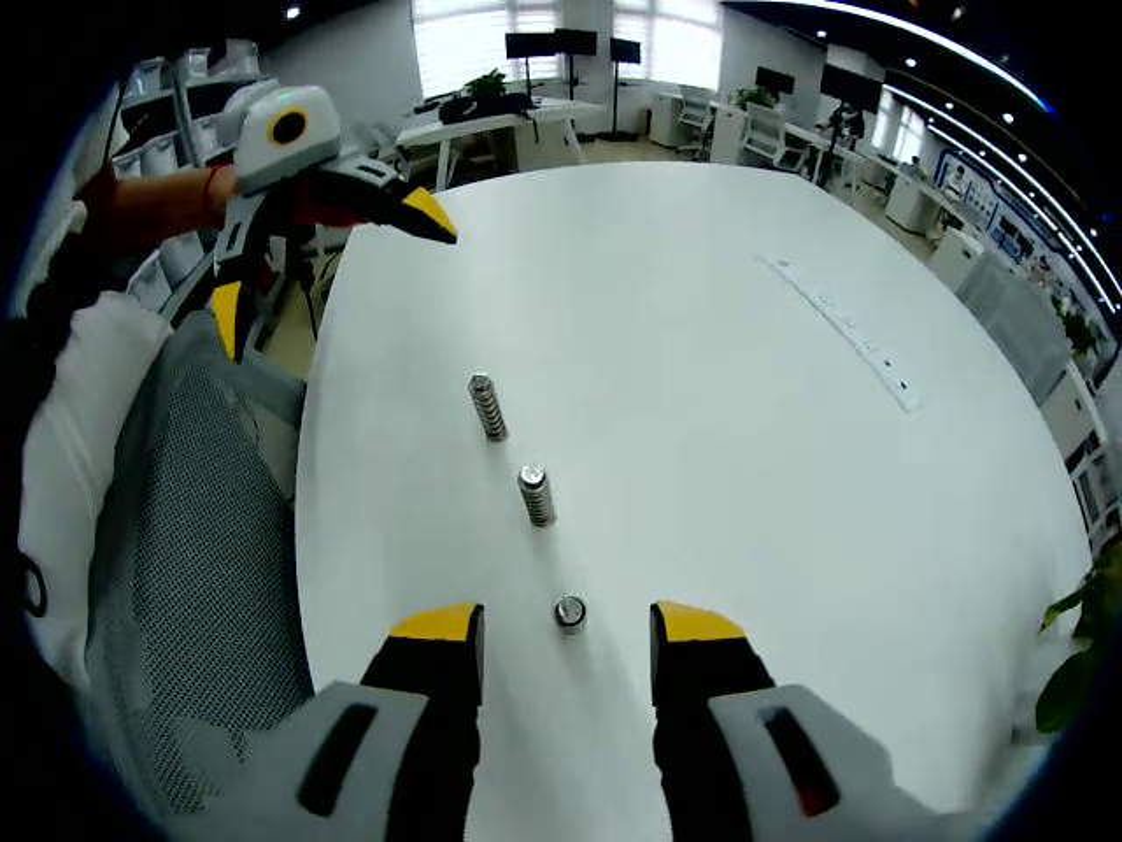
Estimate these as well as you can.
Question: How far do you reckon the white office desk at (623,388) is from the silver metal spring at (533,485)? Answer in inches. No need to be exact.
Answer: 5 in

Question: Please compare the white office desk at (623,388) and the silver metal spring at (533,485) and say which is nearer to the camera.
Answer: the silver metal spring

